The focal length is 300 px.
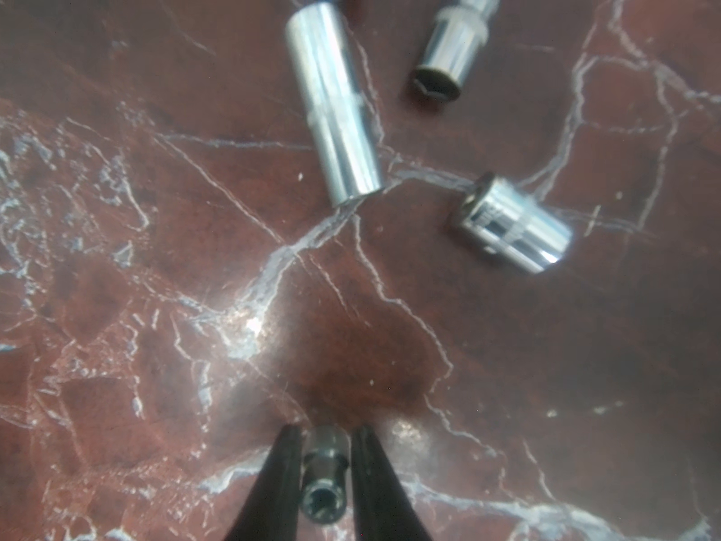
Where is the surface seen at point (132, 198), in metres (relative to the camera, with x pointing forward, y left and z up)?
(0.094, 0.078, 0.023)

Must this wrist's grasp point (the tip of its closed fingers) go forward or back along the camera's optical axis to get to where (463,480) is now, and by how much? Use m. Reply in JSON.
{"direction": "forward", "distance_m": 0.020}

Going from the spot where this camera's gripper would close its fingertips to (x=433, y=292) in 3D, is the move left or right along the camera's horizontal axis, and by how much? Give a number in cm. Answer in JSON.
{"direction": "right", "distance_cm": 3.5}

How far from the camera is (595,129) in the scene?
0.333 feet

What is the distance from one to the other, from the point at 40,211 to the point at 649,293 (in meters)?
0.205

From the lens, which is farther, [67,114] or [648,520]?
[648,520]

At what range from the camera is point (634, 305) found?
11.0 centimetres

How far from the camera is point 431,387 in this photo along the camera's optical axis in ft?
0.359

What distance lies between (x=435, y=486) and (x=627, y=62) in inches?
5.52

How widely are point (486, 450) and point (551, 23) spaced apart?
0.422 ft

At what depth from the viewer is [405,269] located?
10.3 cm

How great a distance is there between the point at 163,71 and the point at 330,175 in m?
0.065

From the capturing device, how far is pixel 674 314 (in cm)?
11.1

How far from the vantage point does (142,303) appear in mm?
99

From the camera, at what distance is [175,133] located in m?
0.092

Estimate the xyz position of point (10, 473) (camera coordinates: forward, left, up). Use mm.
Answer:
(104, 137, -75)

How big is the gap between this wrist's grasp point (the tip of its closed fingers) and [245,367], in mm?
36

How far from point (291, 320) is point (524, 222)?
0.074 m

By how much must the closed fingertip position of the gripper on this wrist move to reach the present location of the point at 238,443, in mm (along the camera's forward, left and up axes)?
(13, 34, -10)

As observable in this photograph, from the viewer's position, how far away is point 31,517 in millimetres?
107

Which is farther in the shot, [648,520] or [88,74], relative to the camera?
[648,520]

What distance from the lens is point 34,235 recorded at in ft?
0.306

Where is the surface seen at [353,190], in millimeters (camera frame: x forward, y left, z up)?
(84, 2, 20)

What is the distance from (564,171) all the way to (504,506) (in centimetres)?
10.9
